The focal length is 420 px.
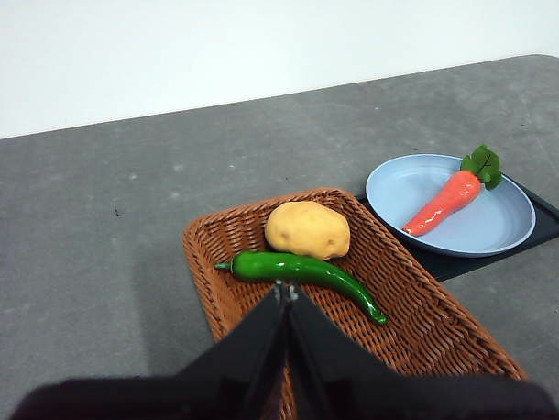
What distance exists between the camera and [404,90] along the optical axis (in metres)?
0.856

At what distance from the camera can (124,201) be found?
1.879 ft

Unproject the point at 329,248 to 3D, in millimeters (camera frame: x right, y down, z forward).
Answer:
(51, 40, 422)

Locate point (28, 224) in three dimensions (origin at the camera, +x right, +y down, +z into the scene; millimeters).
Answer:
(-317, 18, 535)

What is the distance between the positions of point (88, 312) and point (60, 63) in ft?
1.483

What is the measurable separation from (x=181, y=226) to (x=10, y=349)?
0.715 feet

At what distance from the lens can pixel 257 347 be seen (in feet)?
0.294

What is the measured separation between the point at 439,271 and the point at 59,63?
64.8 centimetres

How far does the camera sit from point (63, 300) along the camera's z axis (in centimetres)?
43.7

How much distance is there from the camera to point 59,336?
402 millimetres

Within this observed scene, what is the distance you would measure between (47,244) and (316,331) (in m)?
0.500

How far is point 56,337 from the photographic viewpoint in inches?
15.80

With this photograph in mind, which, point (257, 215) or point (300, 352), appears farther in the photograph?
point (257, 215)

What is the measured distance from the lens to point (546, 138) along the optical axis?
2.255ft

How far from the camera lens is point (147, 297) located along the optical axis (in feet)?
1.440

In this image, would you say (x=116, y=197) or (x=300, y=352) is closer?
(x=300, y=352)

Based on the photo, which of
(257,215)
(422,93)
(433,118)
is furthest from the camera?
(422,93)

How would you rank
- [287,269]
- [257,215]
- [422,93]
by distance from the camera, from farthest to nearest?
[422,93], [257,215], [287,269]

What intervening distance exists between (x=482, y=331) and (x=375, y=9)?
2.311 feet

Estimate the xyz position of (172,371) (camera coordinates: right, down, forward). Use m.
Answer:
(-0.095, 0.144, 0.373)

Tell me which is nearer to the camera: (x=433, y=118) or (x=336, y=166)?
(x=336, y=166)

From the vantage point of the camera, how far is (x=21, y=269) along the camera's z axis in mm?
474

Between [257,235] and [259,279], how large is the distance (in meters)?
0.060
